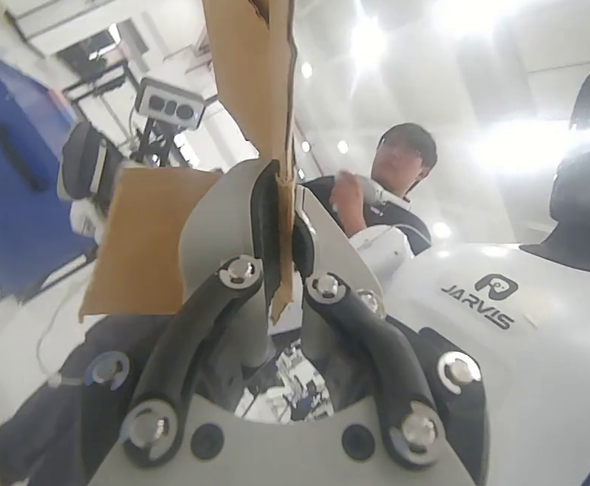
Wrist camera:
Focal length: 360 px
Operator: Which is farther away in this picture, the cardboard located at (250, 24) or the spot at pixel (474, 169)? Use a full sentence.
Robot: Of the pair the cardboard located at (250, 24) and the spot at pixel (474, 169), the one farther out is the spot at pixel (474, 169).
Operator: Pick the nearer of the spot at pixel (77, 71) and the spot at pixel (524, 356). Use a full sentence.
Robot: Of the spot at pixel (77, 71) and the spot at pixel (524, 356), the lower depth value goes to the spot at pixel (524, 356).
Operator: how about the spot at pixel (436, 106), is it farther than 30 feet from the camera
Robot: Nope.
